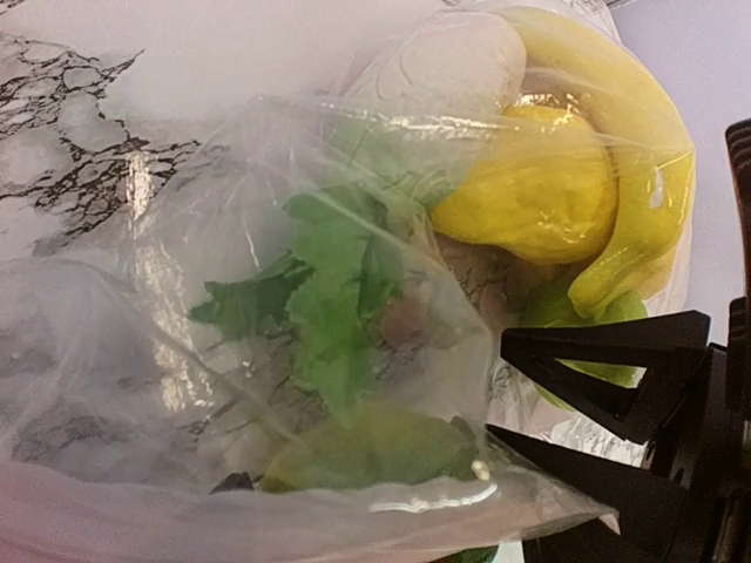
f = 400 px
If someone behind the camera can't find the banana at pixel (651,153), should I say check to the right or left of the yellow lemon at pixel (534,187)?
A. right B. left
A
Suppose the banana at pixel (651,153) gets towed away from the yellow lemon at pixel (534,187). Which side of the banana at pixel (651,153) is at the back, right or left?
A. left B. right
A
